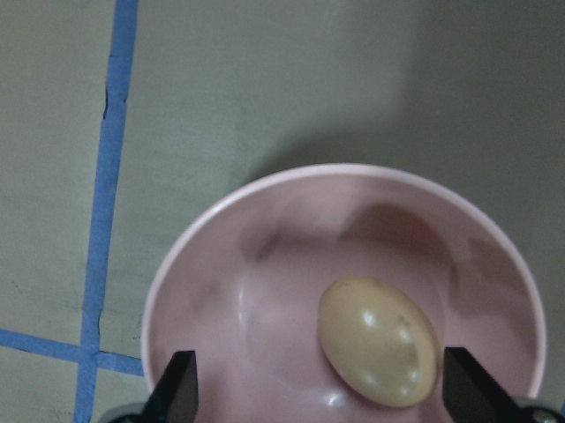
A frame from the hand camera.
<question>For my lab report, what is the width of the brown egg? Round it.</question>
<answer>0.06 m</answer>
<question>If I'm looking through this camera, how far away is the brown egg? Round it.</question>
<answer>0.16 m</answer>
